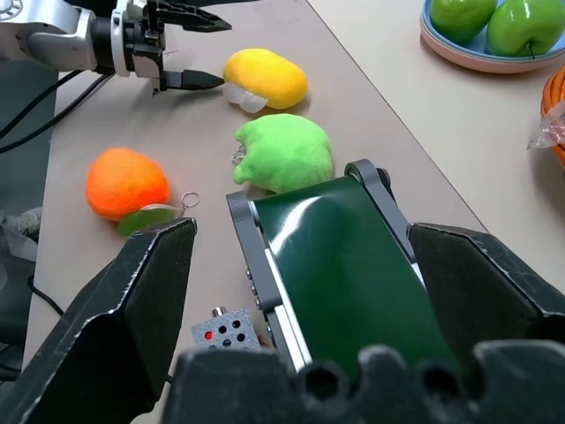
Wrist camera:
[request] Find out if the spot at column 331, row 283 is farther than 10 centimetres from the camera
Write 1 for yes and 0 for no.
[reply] 1
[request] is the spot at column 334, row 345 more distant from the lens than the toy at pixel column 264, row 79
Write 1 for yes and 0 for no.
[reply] 0
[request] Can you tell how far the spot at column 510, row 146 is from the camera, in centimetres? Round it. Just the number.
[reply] 37
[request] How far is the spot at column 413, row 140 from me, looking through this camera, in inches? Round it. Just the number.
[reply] 15
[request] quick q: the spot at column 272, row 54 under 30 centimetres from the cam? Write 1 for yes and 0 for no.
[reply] 0
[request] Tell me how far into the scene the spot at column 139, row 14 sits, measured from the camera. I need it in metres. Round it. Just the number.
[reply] 0.35
